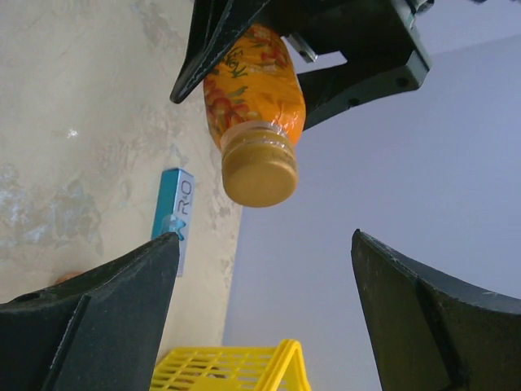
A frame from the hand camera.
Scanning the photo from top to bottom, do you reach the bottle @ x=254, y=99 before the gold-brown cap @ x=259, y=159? yes
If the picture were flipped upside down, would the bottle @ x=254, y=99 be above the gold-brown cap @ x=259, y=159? no
